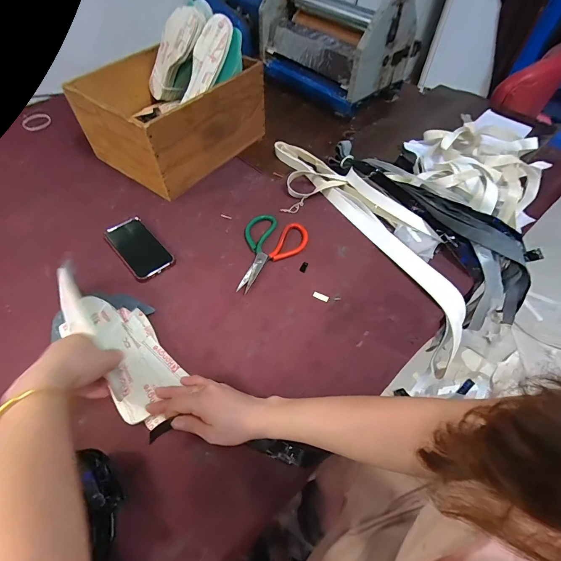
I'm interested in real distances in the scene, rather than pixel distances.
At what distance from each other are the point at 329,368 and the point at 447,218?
37.4cm

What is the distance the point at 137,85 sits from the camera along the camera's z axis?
2.496 feet

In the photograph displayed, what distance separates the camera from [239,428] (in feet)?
1.295

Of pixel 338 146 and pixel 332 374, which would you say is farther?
pixel 338 146

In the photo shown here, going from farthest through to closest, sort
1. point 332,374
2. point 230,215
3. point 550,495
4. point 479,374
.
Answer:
point 479,374 → point 230,215 → point 332,374 → point 550,495

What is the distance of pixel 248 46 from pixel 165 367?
0.973m

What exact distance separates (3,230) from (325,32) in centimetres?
91.3

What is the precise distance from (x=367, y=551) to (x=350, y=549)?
2.29 inches

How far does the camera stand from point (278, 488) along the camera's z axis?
1.333ft

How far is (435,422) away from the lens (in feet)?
1.057

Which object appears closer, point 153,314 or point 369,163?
point 153,314

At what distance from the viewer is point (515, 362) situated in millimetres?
1210

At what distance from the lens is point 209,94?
62.7cm

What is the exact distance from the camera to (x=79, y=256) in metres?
0.598

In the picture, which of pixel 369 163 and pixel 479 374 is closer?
pixel 369 163

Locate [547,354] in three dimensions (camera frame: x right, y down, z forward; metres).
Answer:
(0.999, 0.276, 1.220)

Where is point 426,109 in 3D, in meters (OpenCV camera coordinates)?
(0.446, -0.523, 0.998)

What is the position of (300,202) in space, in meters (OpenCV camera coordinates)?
(0.042, -0.167, 0.702)

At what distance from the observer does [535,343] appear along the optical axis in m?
1.251

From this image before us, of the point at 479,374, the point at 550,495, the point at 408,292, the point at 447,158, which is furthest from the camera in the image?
the point at 479,374

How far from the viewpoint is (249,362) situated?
49.6 cm

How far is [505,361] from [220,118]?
128.3 centimetres

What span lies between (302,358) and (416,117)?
2.916ft
